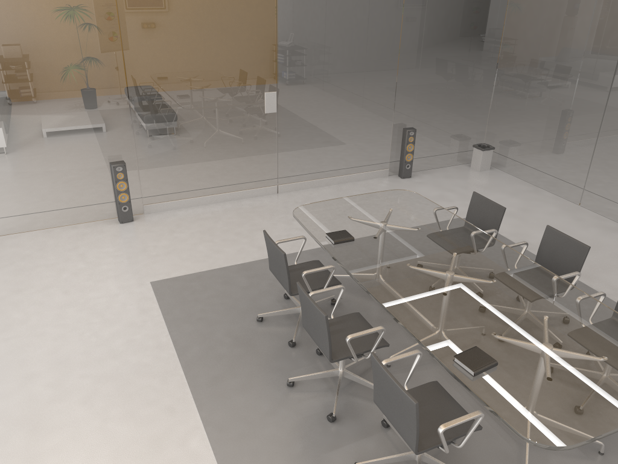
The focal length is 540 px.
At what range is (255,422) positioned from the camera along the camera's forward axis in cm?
351

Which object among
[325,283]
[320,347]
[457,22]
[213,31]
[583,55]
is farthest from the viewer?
[457,22]

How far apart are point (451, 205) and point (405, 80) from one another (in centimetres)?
180

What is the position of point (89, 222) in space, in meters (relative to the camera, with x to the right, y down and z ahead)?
(-2.52, -0.11, 6.14)

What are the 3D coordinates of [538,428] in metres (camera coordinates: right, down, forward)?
(1.10, 0.94, 2.57)

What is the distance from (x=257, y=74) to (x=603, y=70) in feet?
13.3

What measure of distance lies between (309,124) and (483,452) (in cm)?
456

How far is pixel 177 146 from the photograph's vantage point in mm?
6203

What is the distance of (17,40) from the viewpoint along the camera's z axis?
5123 mm

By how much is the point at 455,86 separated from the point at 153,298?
515 cm

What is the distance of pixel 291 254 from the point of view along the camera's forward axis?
18.2 ft

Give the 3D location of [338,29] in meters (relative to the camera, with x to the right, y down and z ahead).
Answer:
(0.35, -2.43, 6.45)

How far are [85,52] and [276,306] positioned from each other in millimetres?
3235

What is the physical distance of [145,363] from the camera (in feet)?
13.2

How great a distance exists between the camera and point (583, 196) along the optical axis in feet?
22.3

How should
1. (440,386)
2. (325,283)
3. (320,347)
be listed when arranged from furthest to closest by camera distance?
(325,283) > (320,347) > (440,386)

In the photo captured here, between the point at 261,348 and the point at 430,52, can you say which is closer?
the point at 261,348

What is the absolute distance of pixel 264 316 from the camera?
4561 mm

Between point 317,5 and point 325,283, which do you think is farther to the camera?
point 317,5

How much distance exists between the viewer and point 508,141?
7780mm

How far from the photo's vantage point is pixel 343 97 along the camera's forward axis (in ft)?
22.5

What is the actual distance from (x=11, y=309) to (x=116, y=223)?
1.75m

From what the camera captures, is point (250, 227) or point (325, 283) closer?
point (325, 283)
